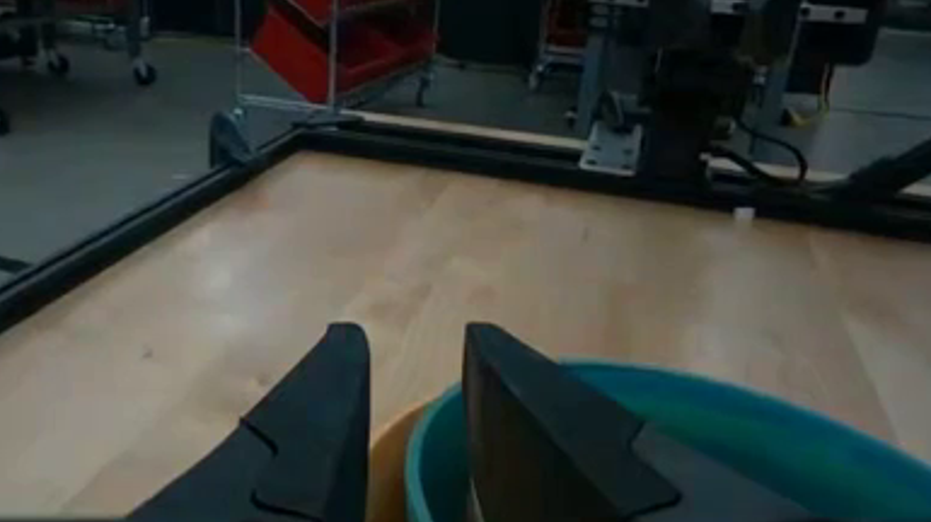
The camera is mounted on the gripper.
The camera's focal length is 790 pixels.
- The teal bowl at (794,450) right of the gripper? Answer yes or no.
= Yes.
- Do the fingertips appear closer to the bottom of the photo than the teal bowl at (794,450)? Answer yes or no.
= No.
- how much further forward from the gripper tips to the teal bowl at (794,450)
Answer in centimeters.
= 10.1
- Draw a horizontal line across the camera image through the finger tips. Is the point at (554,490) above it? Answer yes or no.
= No.
